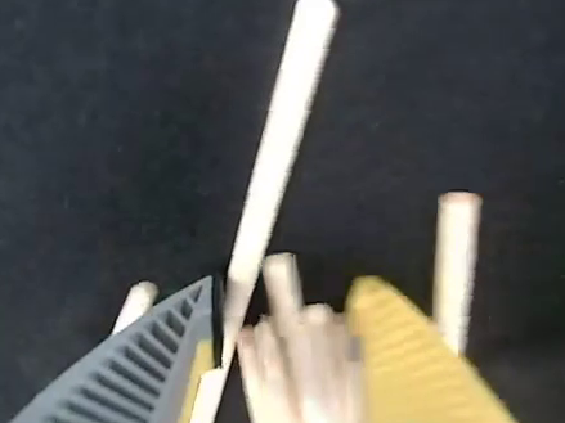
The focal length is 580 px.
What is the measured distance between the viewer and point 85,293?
0.132 m

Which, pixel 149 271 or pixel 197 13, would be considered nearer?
pixel 197 13

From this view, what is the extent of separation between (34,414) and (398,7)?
0.085m

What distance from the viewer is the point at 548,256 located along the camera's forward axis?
0.117 metres

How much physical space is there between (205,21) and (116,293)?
0.219 feet

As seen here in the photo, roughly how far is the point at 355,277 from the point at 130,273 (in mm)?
49

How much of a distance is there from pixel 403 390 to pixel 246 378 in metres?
0.057

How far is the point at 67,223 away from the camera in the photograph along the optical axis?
0.399 feet

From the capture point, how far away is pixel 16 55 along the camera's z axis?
100 mm

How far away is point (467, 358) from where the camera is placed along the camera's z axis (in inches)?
5.29

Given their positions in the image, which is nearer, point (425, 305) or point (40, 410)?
point (40, 410)

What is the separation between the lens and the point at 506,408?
0.466 ft

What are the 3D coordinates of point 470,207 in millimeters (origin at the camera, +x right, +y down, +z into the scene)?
(35, -1, 112)

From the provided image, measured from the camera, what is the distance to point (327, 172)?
0.110 metres

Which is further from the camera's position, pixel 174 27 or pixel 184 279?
pixel 184 279

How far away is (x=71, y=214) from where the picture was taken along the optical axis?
0.120m

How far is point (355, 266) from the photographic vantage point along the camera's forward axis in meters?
0.122

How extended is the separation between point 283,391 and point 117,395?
0.179 ft

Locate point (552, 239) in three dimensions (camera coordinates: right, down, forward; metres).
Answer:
(0.051, 0.005, 0.115)

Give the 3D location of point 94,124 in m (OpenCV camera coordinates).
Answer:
(-0.035, -0.016, 0.108)

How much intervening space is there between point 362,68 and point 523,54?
25mm
